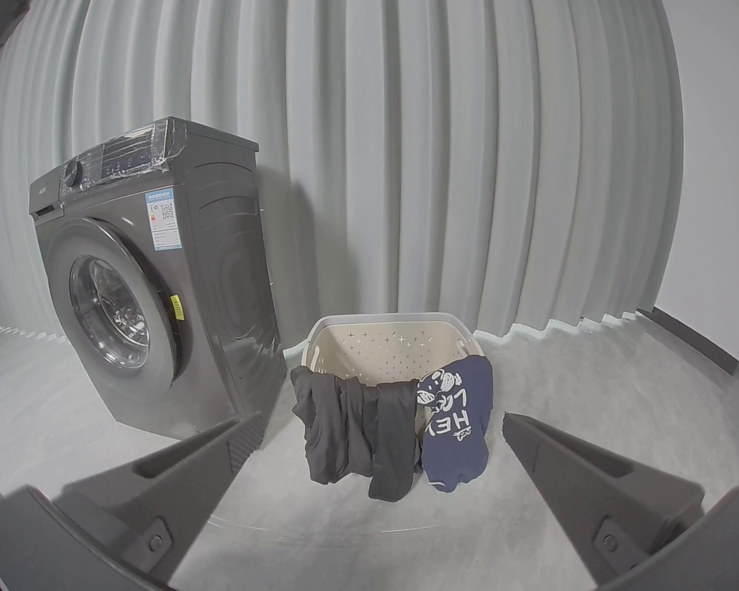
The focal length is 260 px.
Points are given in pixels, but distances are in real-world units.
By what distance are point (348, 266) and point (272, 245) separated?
0.31 metres

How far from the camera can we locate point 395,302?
1.09m

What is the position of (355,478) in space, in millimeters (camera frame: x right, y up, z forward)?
(-40, -475, 593)

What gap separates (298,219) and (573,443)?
1.00 metres

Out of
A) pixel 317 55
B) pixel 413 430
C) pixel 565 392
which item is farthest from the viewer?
pixel 565 392

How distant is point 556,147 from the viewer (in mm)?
832

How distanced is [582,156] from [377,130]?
93.4cm

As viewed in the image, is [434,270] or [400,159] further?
[434,270]

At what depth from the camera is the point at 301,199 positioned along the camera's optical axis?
0.90 meters

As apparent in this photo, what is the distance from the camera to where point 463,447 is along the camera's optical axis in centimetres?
46.4

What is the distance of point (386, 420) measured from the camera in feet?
1.50

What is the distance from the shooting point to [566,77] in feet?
2.25

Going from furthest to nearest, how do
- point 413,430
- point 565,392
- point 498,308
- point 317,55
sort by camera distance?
point 498,308, point 565,392, point 317,55, point 413,430

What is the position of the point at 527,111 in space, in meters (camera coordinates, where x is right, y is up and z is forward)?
(0.598, 0.700, 0.751)

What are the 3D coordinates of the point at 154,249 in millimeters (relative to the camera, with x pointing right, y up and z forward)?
(-410, 84, 405)

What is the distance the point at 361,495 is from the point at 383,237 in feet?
2.64

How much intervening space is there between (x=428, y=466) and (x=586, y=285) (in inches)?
46.65

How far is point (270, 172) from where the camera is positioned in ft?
2.75

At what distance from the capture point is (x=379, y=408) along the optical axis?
1.504 feet

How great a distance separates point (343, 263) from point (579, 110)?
118.6 centimetres

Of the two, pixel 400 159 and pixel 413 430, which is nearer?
pixel 413 430

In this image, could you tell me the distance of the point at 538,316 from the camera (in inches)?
44.36

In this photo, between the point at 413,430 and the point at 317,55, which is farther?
the point at 317,55
